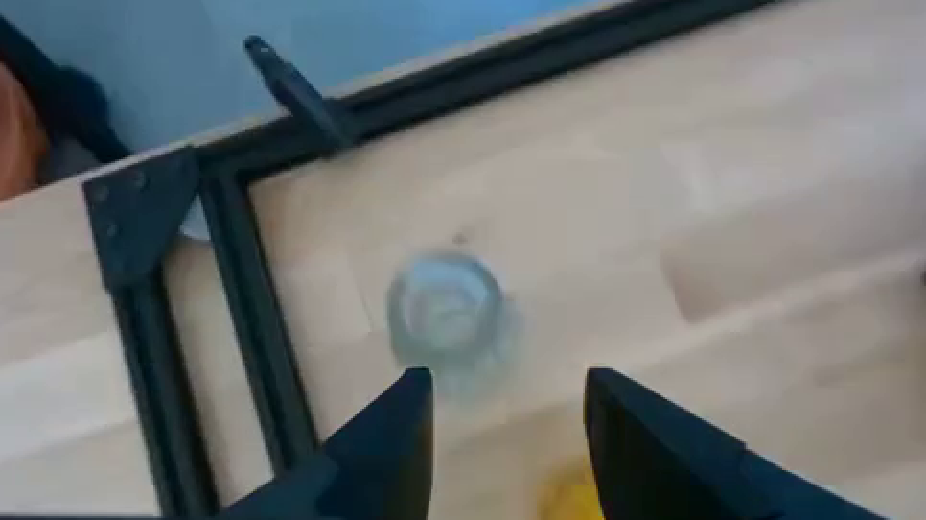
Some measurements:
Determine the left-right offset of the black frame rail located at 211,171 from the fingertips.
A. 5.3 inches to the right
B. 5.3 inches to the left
B
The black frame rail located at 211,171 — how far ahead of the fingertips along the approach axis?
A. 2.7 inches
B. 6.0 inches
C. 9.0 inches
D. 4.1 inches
C
